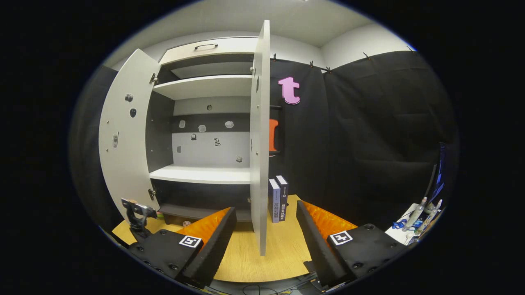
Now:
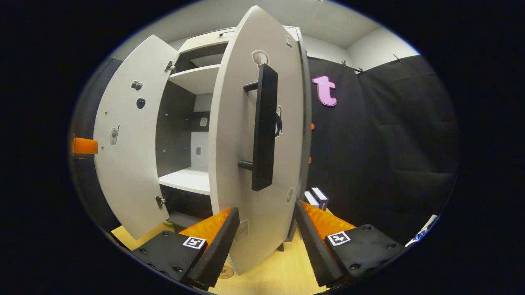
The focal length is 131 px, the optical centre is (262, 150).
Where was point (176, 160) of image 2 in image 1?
[162, 158]
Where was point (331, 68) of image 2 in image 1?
[298, 69]
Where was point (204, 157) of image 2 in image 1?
[184, 154]
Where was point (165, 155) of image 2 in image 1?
[152, 154]
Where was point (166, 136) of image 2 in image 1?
[153, 138]
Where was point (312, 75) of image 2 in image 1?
[277, 77]
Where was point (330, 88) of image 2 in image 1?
[294, 88]
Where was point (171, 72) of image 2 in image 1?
[155, 83]
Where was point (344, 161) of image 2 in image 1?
[308, 152]
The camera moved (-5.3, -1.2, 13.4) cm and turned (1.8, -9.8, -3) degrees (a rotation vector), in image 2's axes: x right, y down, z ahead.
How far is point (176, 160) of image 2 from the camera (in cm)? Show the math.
In image 1: (162, 158)
Lens distortion: too large to triangulate
Estimated depth ≈ 51.9 cm
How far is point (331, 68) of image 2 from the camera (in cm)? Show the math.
In image 1: (298, 69)
Lens distortion: too large to triangulate
Estimated depth ≈ 79.5 cm
